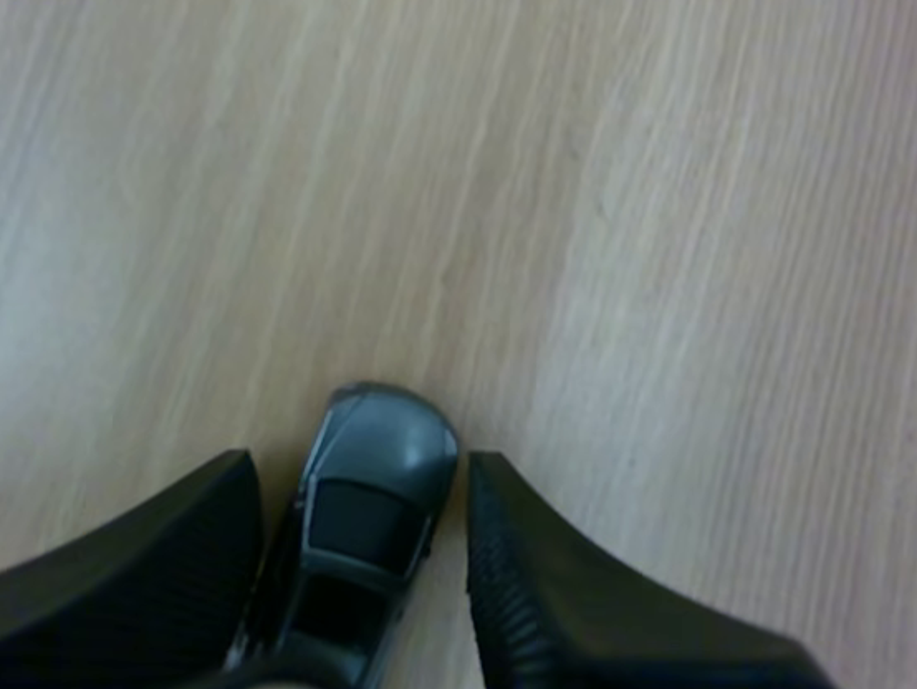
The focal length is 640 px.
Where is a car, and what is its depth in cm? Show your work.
Location: (376, 504)
Edge pixels: (290, 508), (423, 560)
Span in pixels = sqrt((423 - 290)^2 + (560 - 508)^2) = 143 px
Actual span: about 2.5 cm
Distance from the camera = focal length * actual span / span in pixels = 640 * 2.5 / 143 = 11.2 cm
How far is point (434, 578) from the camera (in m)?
0.13
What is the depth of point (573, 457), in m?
0.13
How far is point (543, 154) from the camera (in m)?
0.13
